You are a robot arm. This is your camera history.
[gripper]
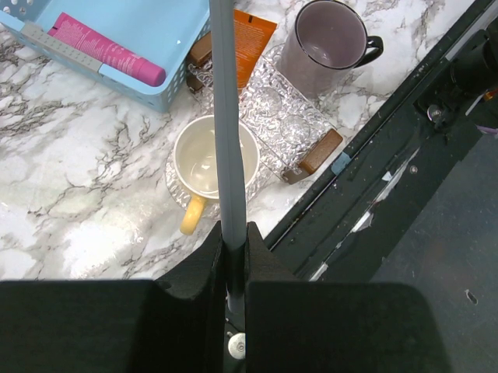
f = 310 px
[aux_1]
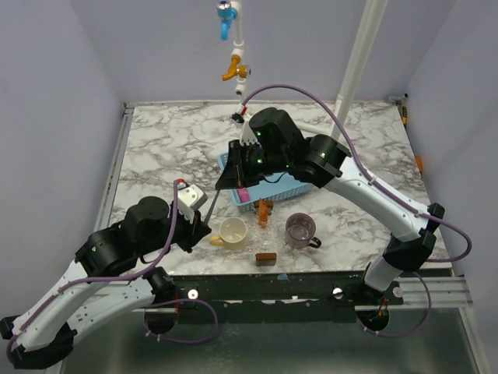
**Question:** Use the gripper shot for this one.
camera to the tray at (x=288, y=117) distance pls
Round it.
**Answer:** 0.35 m

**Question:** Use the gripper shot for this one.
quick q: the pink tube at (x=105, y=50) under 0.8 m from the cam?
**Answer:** yes

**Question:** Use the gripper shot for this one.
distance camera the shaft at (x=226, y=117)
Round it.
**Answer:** 0.09 m

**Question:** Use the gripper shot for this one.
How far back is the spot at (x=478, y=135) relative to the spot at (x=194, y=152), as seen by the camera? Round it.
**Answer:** 0.14 m

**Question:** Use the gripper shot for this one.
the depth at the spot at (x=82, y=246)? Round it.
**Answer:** 0.35 m

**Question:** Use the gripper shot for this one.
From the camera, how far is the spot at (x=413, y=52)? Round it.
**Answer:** 0.48 m

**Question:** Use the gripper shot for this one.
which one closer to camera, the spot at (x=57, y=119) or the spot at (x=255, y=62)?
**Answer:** the spot at (x=255, y=62)

